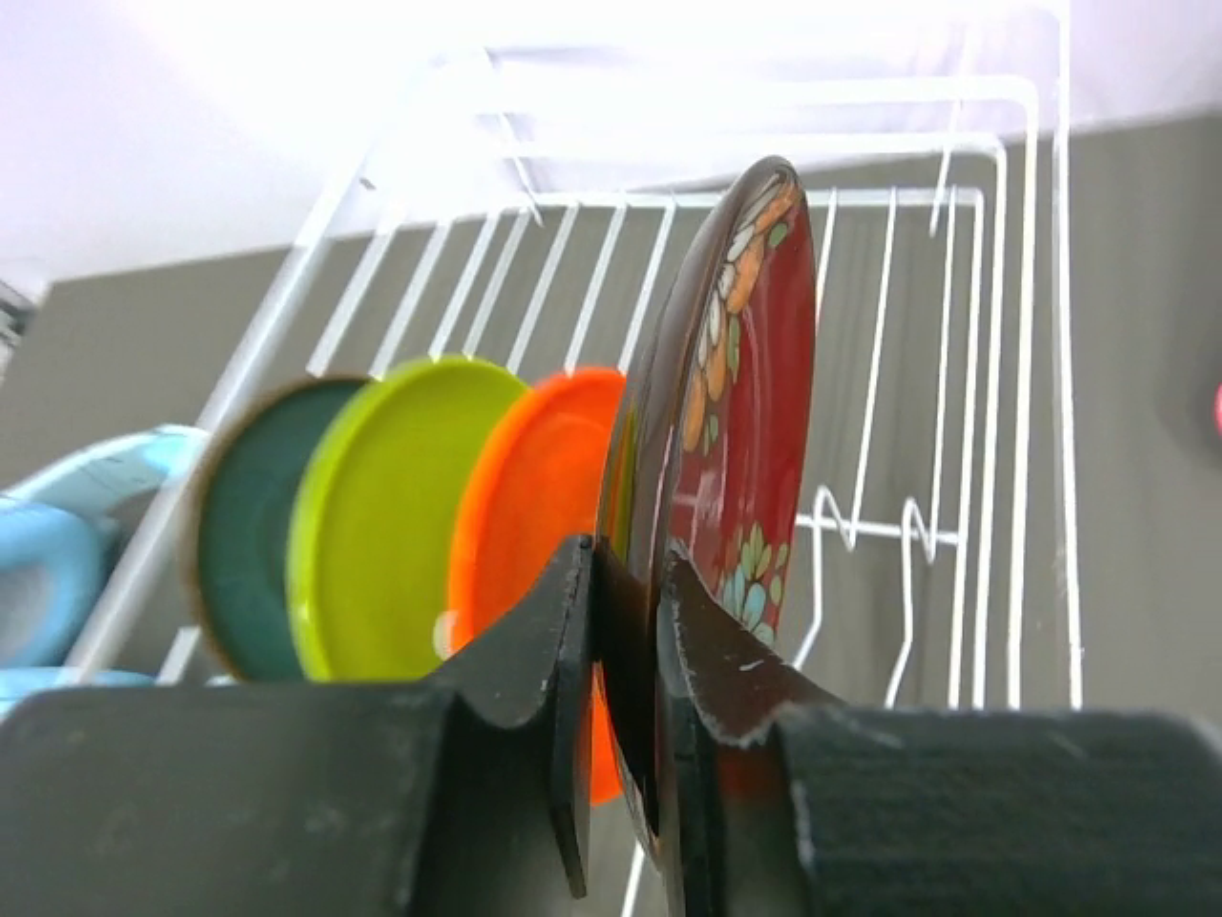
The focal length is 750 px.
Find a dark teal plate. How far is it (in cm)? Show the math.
Location: (243, 486)
Edges: (227, 667), (289, 388)
Span in pixels = sqrt((289 - 227)^2 + (667 - 388)^2) = 286 px
Real span ≈ 10.3 cm
Distance from the camera = focal length * real span / span in pixels = 750 * 10.3 / 286 = 27.0 cm
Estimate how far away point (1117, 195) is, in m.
0.384
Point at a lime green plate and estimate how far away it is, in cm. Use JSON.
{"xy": [384, 482], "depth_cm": 24.5}
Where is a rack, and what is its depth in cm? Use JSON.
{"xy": [930, 539], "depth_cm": 32.3}
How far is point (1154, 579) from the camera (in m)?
0.297
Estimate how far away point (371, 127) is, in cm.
43.8
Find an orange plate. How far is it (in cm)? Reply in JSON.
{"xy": [537, 482], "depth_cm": 23.3}
